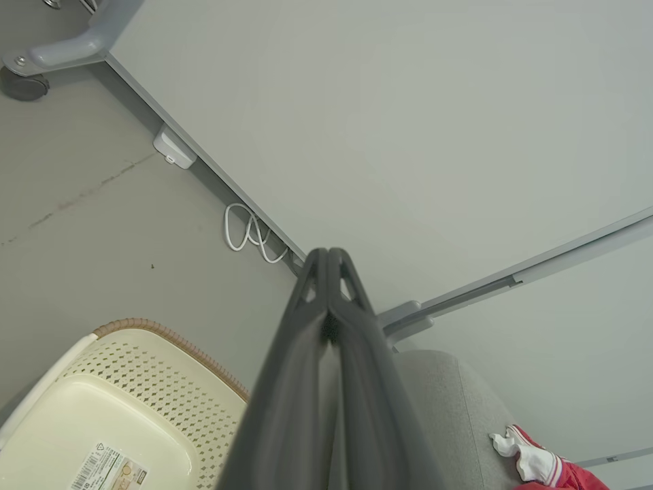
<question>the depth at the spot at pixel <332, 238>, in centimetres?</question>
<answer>85.9 centimetres</answer>
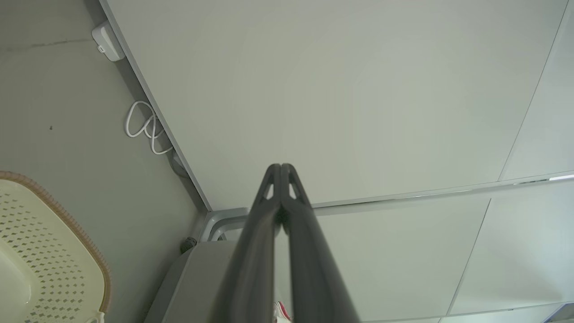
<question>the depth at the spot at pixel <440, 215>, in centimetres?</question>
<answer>91.0 centimetres</answer>
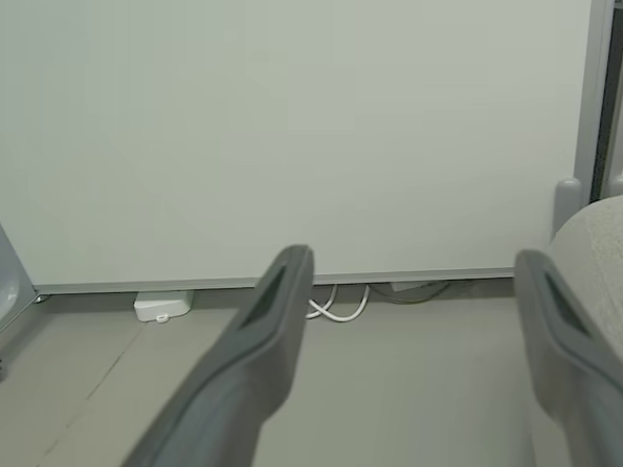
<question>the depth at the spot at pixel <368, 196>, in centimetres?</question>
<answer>81.0 centimetres</answer>
